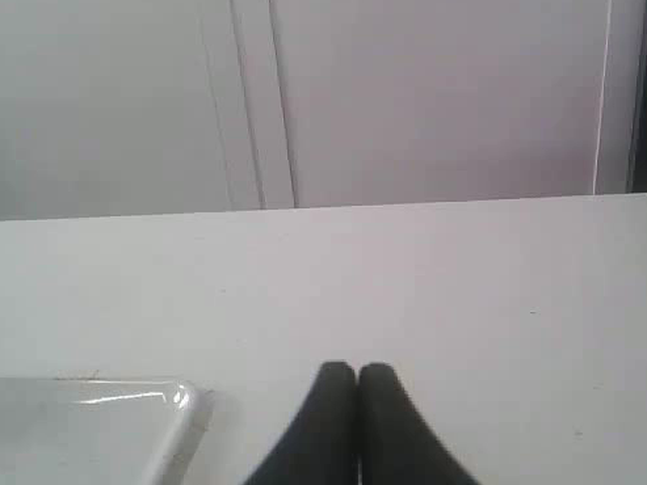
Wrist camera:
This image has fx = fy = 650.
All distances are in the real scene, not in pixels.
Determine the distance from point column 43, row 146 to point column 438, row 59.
0.649 m

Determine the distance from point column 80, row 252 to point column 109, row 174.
0.400 m

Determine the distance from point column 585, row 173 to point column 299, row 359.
0.701 m

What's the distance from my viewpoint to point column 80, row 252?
0.717 m

